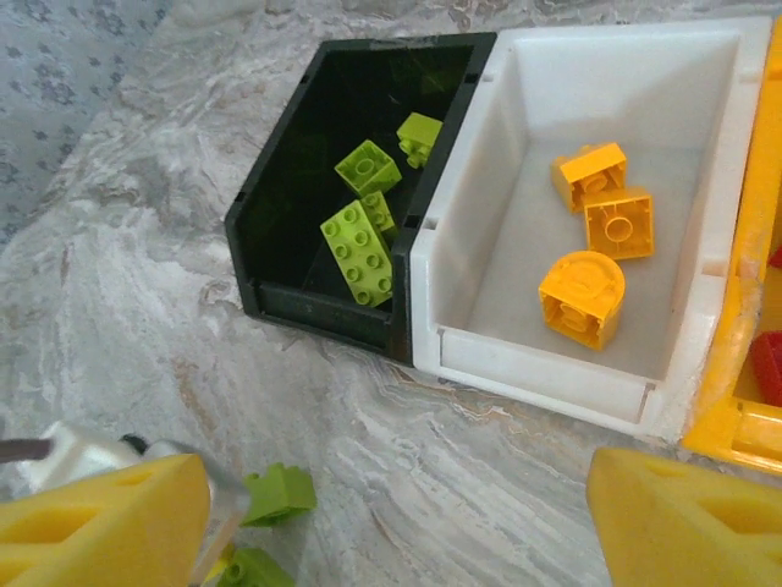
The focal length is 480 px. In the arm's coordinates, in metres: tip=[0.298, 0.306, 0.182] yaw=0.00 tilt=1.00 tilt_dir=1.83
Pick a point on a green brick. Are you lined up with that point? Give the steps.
Green brick: at (419, 131)
Where the gripper would land if it went straight down: (524, 523)
Offset right in the image: about -0.026 m
Offset up in the image: about 0.226 m
Image right, in the arm's axes = (cos(yaw), sin(yaw)) = (cos(0.00), sin(0.00)) = (1.000, 0.000)
Image up, in the arm's axes = (-sin(yaw), cos(yaw)) = (0.000, 1.000)
Move = offset right * image right + offset up * image up = -0.026 * (1.000, 0.000) + 0.226 * (0.000, 1.000) = (-0.026, 0.226) m
New position = tip + move = (0.298, 0.306) + (-0.026, 0.226) = (0.272, 0.532) m
Length of the move = sqrt((-0.026)^2 + 0.226^2) = 0.227 m
Lined up (within 0.02 m)? 0.227 >= 0.02, so no
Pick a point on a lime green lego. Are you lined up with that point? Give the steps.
Lime green lego: at (357, 245)
Where the gripper would land if it went straight down: (524, 523)
Offset right in the image: about -0.072 m
Offset up in the image: about 0.153 m
Image right, in the arm's axes = (cos(yaw), sin(yaw)) = (cos(0.00), sin(0.00)) = (1.000, 0.000)
Image up, in the arm's axes = (-sin(yaw), cos(yaw)) = (0.000, 1.000)
Move = offset right * image right + offset up * image up = -0.072 * (1.000, 0.000) + 0.153 * (0.000, 1.000) = (-0.072, 0.153) m
New position = tip + move = (0.298, 0.306) + (-0.072, 0.153) = (0.226, 0.459) m
Length of the move = sqrt((-0.072)^2 + 0.153^2) = 0.169 m
Lined up (within 0.02 m)? 0.169 >= 0.02, so no
